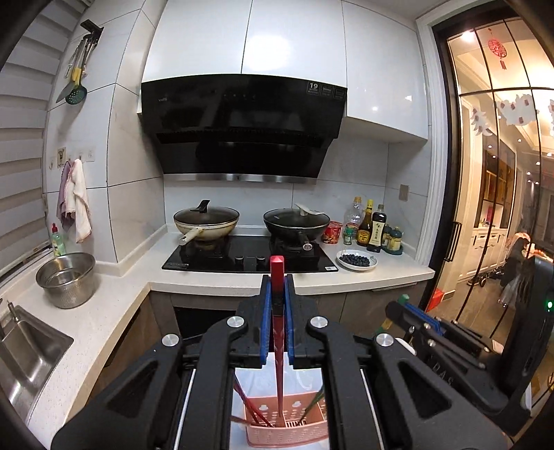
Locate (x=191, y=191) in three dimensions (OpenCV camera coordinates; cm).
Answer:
(-50.7, -19.8, 118.3)

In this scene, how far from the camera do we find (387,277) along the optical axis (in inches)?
32.80

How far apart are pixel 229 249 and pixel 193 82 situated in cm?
78.6

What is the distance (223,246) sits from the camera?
104.9 centimetres

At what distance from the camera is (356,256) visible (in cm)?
98.3

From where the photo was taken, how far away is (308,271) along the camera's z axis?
87.4 centimetres

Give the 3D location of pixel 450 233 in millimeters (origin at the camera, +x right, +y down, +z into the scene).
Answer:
(902, 46, 841)

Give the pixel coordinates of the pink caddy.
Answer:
(287, 431)

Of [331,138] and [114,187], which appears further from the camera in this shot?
[331,138]

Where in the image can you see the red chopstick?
(278, 332)

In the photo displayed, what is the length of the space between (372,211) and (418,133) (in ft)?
1.740

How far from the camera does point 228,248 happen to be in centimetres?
102.8

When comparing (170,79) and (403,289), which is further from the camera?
(403,289)

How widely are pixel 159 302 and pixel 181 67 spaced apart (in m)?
0.977

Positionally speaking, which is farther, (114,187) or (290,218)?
(290,218)

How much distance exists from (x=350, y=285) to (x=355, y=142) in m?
0.905

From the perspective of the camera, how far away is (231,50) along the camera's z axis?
2.163 ft

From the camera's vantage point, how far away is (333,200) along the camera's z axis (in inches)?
51.51

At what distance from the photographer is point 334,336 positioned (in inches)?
2.77
